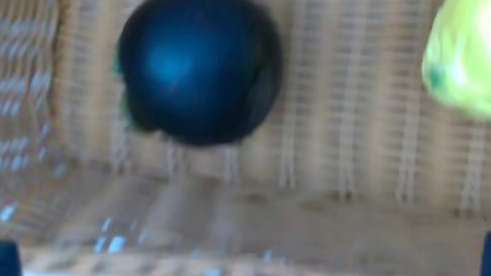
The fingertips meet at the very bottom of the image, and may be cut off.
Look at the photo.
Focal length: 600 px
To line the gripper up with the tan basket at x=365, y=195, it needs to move 5.5 centimetres right.
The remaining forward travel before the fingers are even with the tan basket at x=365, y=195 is 13.5 centimetres.
